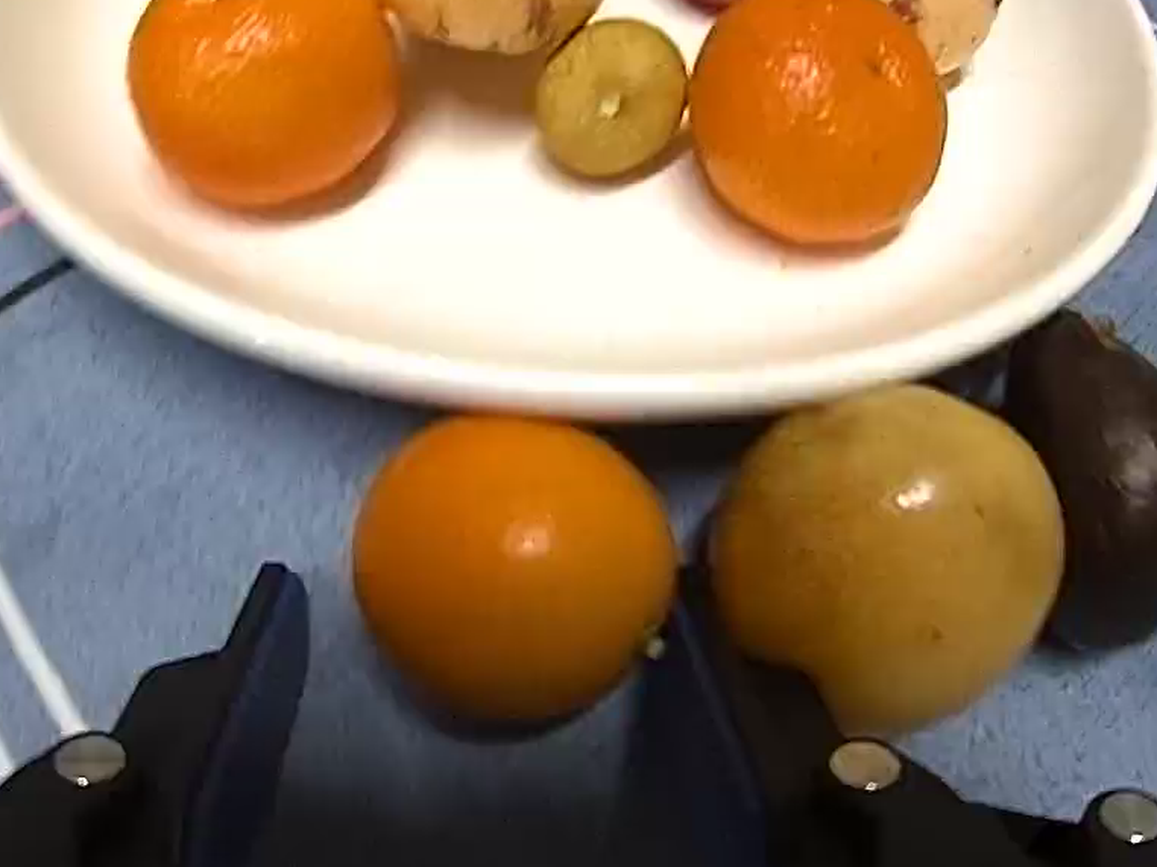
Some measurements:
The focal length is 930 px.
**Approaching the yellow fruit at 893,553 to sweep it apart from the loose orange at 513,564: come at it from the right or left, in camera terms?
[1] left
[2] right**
1

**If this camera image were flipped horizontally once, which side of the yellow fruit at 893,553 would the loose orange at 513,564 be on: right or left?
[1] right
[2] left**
1

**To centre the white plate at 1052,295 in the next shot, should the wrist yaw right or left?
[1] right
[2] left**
1

